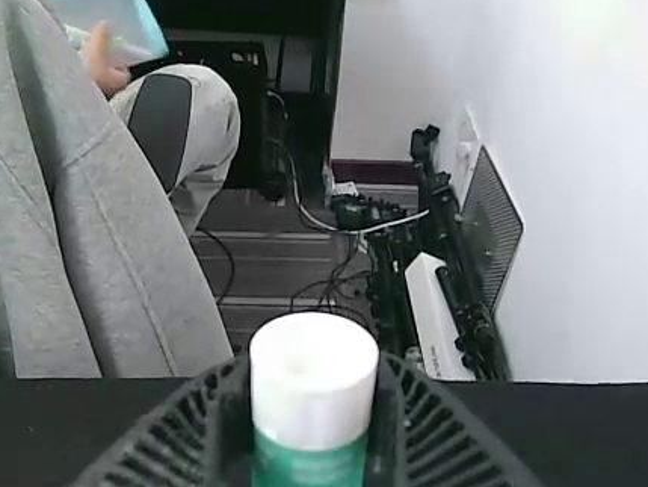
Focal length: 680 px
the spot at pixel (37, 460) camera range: 429 mm.
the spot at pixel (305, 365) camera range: 119 mm.
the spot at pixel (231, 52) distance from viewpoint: 1628 mm.
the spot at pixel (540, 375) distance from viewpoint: 1089 mm.
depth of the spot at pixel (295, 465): 122 mm.
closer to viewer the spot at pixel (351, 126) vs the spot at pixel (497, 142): The spot at pixel (497, 142).
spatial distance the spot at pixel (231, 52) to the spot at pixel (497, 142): 698 mm.
